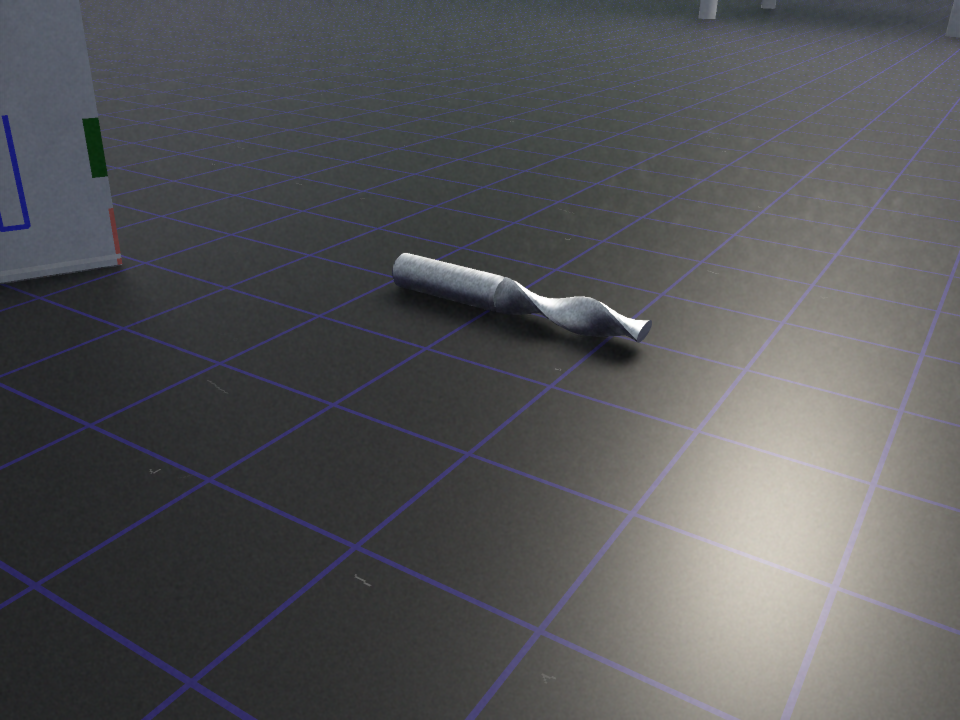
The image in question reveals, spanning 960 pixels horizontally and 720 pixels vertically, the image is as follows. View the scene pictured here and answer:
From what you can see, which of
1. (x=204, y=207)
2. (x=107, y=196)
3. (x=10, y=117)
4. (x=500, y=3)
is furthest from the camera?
(x=500, y=3)

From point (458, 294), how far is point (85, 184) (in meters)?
0.134

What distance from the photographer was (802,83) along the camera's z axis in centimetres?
78.2

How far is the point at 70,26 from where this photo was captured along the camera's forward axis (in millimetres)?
273

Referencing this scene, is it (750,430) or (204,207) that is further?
(204,207)

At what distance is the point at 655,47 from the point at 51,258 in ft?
2.865

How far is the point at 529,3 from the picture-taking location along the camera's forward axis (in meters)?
1.663

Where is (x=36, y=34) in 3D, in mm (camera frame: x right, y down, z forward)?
(-139, -102, 269)

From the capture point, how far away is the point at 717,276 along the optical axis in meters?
0.319

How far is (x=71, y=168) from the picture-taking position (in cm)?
29.0

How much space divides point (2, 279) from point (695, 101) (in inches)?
21.16

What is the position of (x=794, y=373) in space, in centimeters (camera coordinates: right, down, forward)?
(9.1, 0.4, 24.8)

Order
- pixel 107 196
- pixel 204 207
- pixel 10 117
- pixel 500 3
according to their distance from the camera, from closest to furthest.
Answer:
pixel 10 117, pixel 107 196, pixel 204 207, pixel 500 3

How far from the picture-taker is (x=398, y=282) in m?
0.295

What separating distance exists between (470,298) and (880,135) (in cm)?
41.8

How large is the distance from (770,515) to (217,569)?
0.116 m

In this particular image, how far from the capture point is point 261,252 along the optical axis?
1.079 ft

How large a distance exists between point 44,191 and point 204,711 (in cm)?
21.5

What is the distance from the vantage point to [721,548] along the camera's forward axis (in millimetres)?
175

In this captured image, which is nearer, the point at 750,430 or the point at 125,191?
the point at 750,430

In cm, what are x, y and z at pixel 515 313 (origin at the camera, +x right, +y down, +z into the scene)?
(1.2, -1.5, 27.9)

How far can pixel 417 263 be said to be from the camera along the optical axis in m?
0.290

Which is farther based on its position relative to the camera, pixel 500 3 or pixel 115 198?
pixel 500 3
